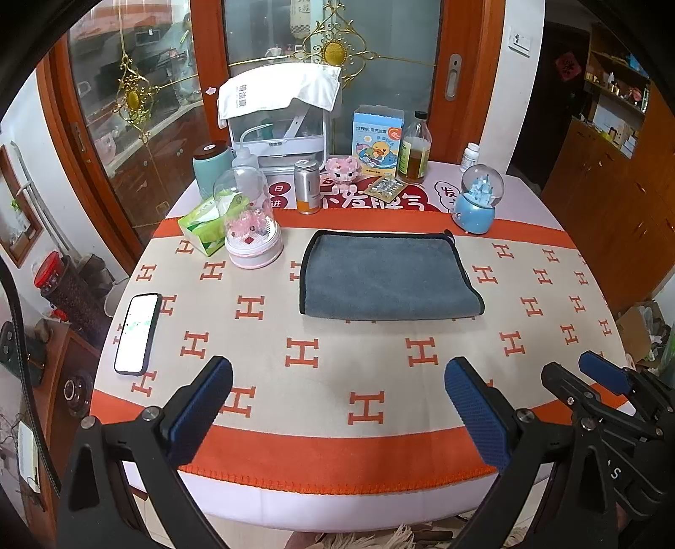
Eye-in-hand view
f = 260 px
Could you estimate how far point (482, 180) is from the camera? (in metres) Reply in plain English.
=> From the viewpoint of this photo, point (482, 180) is 0.447 metres away.
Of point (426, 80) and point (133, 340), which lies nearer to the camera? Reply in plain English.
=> Of point (133, 340) and point (426, 80), the one nearer the lens is point (133, 340).
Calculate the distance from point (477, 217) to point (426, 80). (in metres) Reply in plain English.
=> As the crow flies, point (477, 217) to point (426, 80) is 0.474 metres.
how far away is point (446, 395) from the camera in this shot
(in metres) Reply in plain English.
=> Relative to the camera, point (446, 395) sits at a depth of 0.314 metres.
